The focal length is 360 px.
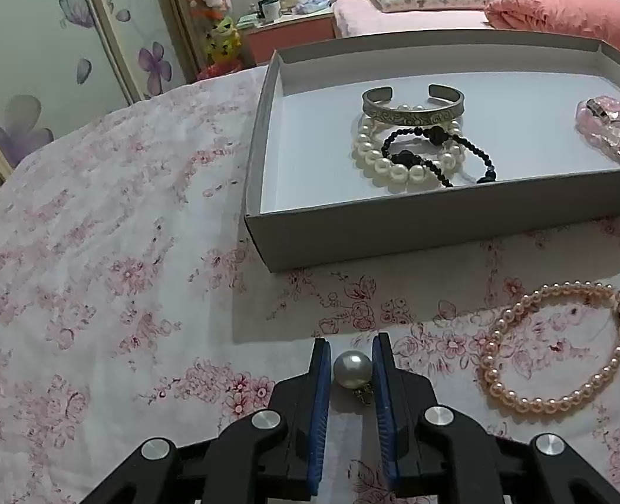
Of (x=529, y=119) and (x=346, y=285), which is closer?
(x=346, y=285)

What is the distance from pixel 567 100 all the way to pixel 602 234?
14.7 centimetres

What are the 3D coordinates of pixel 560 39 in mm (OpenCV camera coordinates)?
(228, -205, 238)

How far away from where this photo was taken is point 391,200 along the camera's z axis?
0.416 feet

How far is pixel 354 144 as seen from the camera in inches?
7.84

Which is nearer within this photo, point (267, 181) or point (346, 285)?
point (346, 285)

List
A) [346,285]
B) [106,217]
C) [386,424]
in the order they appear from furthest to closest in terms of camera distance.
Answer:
[106,217]
[346,285]
[386,424]

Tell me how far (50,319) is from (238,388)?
0.14m

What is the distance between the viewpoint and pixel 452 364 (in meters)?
0.12

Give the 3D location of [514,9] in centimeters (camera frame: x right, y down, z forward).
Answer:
(71.7, -90.5, 95.4)

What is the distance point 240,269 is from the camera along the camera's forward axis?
6.52 inches

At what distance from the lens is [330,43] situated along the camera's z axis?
26.5 cm

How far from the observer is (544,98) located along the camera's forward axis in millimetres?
216

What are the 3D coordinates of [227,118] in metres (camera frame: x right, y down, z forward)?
(-0.068, -0.107, 0.274)

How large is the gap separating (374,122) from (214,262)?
0.12 m

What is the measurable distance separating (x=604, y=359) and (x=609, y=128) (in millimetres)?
162

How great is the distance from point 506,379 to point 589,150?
0.17 m

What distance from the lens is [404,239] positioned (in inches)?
5.63

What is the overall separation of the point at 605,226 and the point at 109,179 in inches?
13.11

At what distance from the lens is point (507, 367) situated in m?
0.11

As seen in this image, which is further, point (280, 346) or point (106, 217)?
point (106, 217)

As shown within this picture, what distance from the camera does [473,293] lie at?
5.22 inches

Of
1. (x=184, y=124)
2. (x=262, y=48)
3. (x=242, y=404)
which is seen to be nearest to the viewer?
(x=242, y=404)
